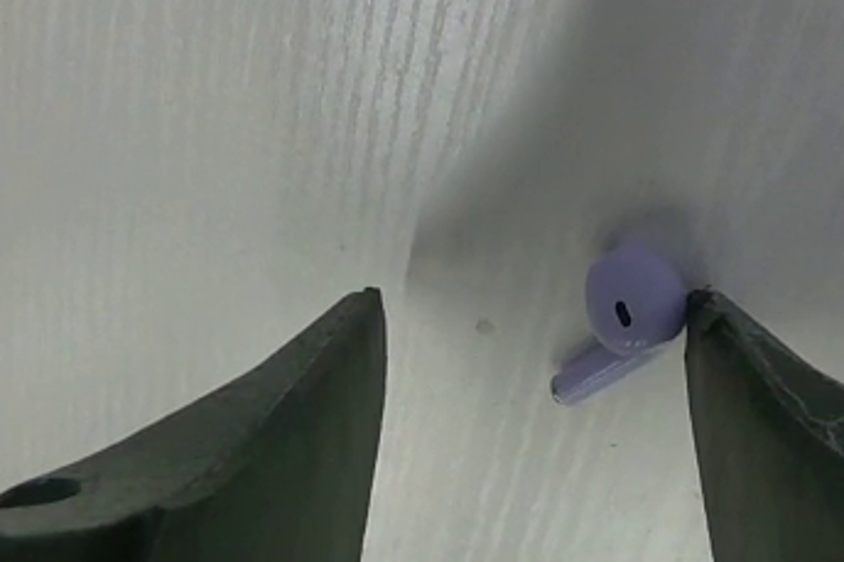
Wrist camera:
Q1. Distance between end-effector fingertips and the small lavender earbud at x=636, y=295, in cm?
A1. 1.7 centimeters away.

